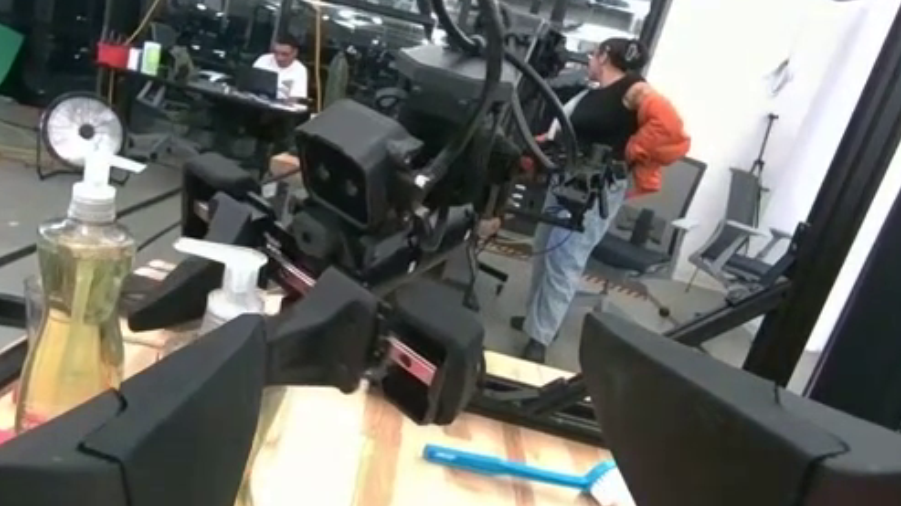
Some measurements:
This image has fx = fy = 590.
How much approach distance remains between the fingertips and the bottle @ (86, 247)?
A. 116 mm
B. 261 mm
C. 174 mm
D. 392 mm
B
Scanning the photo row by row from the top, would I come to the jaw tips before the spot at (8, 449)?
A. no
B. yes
B
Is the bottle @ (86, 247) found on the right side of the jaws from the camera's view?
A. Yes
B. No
B
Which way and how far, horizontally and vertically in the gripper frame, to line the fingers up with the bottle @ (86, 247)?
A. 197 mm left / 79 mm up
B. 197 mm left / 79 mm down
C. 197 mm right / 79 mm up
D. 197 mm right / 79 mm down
B
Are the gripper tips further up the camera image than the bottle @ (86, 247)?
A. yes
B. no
B
